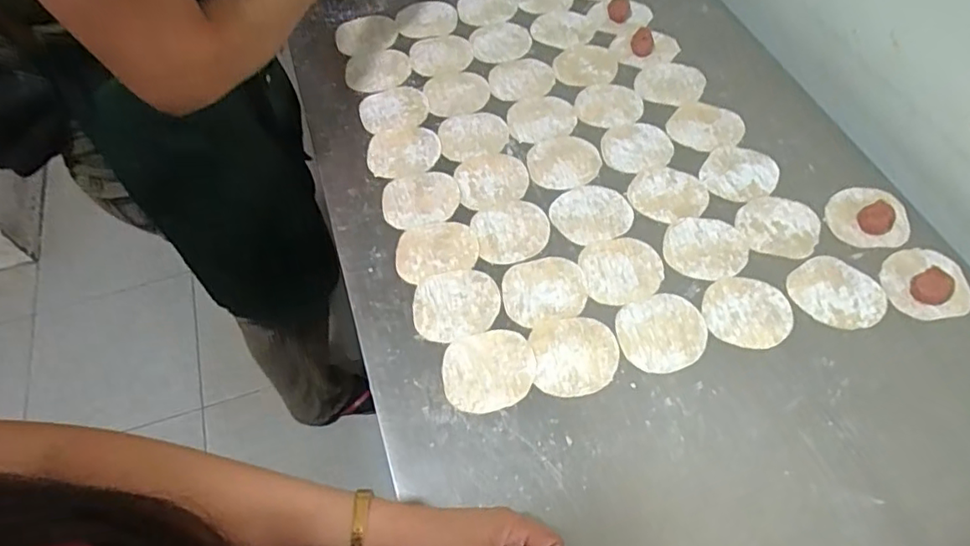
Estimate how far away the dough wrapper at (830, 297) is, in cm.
57.6
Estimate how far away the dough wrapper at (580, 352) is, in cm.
54.7
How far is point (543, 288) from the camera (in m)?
0.58
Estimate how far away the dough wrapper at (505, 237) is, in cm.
62.7
